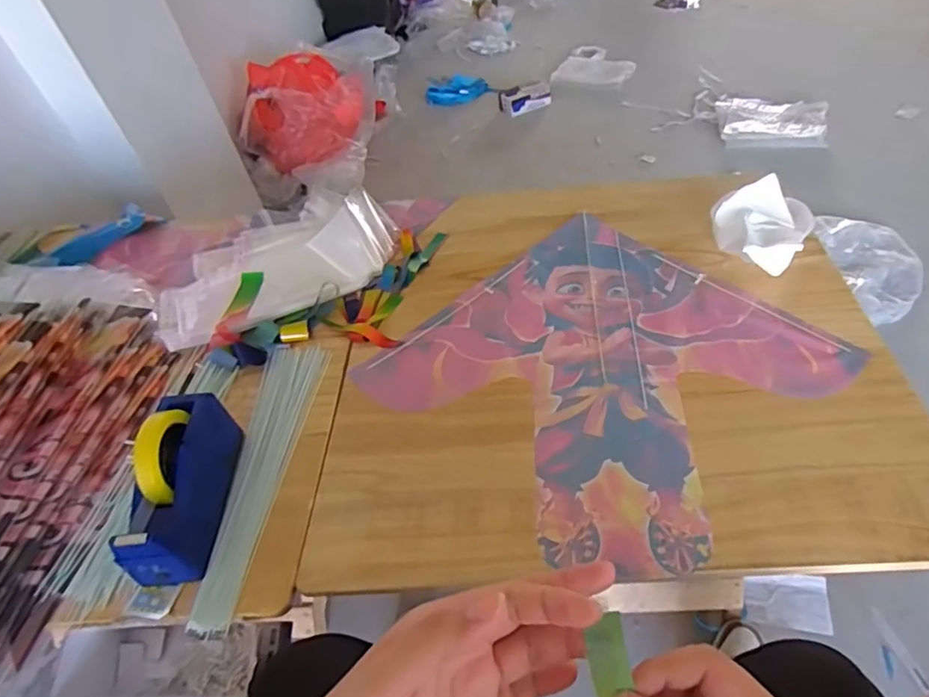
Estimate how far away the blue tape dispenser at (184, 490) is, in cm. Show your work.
Edge pixels: (203, 392), (150, 587)
Real size ≈ 23.9 cm
Apparent size = √((203 − 150)² + (587 − 392)²) = 202 px
Focal length ≈ 560 px
Distance = focal length × real size ÷ apparent size = 560 × 23.9 ÷ 202 = 66.3 cm
